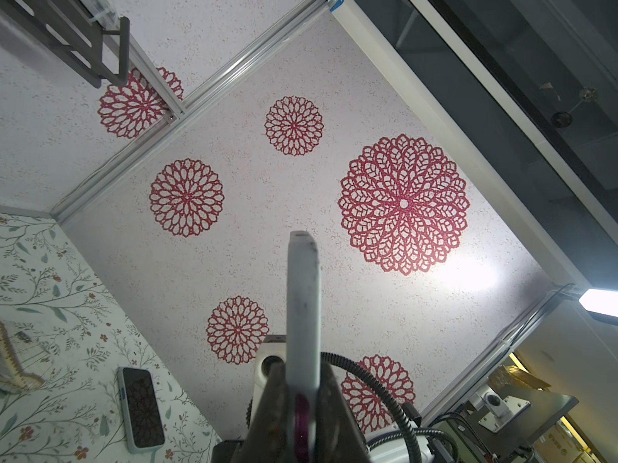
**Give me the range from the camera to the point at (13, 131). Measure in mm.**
466

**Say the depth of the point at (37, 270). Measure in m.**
0.493

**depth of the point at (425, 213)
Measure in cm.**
75.8

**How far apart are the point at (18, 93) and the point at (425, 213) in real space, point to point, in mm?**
909

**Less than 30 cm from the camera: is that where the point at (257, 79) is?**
nope

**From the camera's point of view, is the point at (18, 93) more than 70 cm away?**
nope

